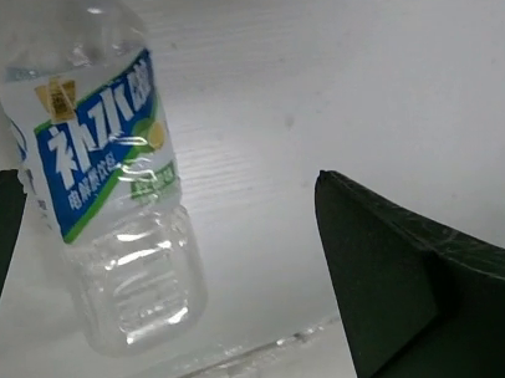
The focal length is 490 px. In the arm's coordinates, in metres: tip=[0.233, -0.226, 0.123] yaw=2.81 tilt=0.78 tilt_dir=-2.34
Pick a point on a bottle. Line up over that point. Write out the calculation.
Bottle: pixel (71, 59)
Going straight down, the gripper lands at: (122, 145)
Offset right in the picture ≈ -0.018 m
Offset up in the picture ≈ 0.035 m
Picture right, in the arm's axes = (cos(yaw), sin(yaw)) = (cos(2.81), sin(2.81)) = (-0.946, 0.326)
Picture up, in the arm's axes = (-sin(yaw), cos(yaw)) = (-0.326, -0.946)
Move = offset right · picture right + offset up · picture up = -0.018 · (-0.946, 0.326) + 0.035 · (-0.326, -0.946) = (0.006, -0.039) m
Goal = tip + move = (0.233, -0.226) + (0.006, -0.039) = (0.239, -0.265) m
Length of the move = √(0.006² + (-0.039)²) = 0.039 m
Already lined up (within 0.02 m)? 0.039 ≥ 0.02, so no
